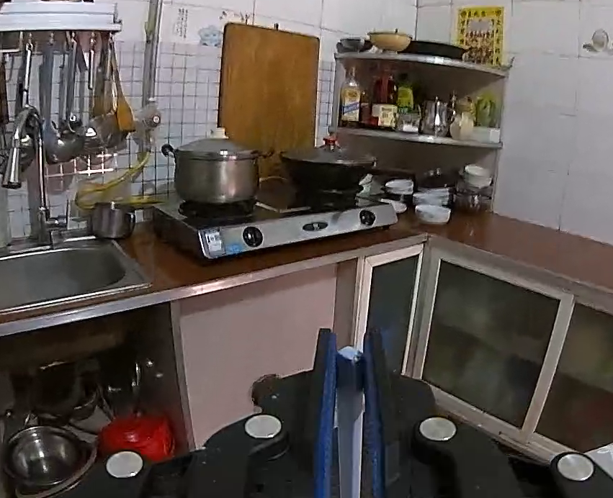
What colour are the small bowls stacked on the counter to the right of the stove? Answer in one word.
White
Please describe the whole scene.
This is a kitchen with a brown countertop running along two tiled walls, with a metal sink at the left and a two-burner stove holding a lidded pot and a dark lidded pan. Utensils hang above the sink, and corner shelves hold bottles, jars and dishes. Below the counter are glass-fronted cabinets and an open space with metal bowls and a red item, and a gripper with blue-edged fingers is in the foreground.
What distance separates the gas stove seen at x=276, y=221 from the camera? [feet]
3.9 feet
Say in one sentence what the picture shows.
The picture shows a kitchen corner with a stove, a sink and shelves, seen from behind a gripper.
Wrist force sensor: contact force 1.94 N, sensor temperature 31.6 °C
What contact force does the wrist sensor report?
The wrist sensor reports a contact force of 1.94 N.
